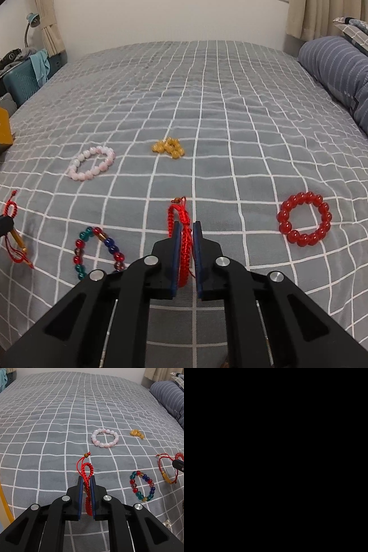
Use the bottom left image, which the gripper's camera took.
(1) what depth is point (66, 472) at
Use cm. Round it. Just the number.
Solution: 17
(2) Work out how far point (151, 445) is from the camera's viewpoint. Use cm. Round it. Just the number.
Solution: 27
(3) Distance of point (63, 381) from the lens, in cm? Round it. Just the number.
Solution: 57
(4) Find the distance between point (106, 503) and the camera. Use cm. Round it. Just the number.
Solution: 7
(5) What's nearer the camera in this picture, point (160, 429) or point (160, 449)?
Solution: point (160, 449)
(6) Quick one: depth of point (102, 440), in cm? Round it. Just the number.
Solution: 24
